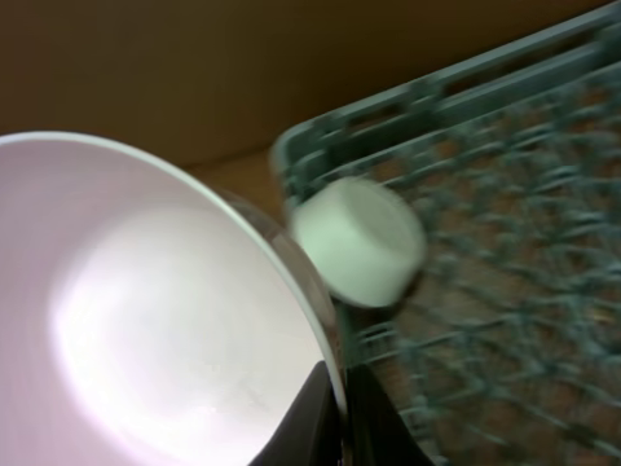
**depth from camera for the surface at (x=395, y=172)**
~44.5 cm

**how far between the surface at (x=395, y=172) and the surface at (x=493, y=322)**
~18.1 cm

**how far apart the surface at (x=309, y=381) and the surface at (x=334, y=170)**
~37.9 cm

